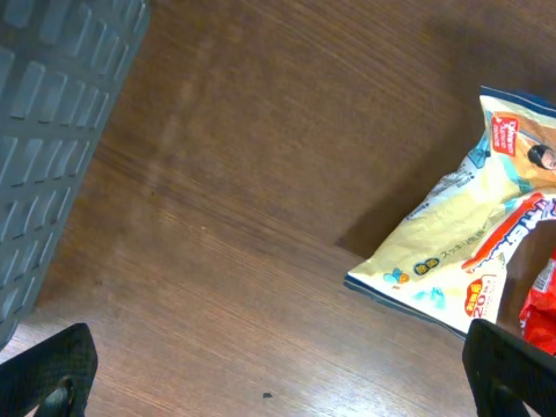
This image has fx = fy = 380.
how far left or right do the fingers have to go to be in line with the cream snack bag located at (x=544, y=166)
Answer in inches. Right by 6.6 inches.
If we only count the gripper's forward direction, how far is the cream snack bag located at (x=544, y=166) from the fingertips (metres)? 0.154 metres.
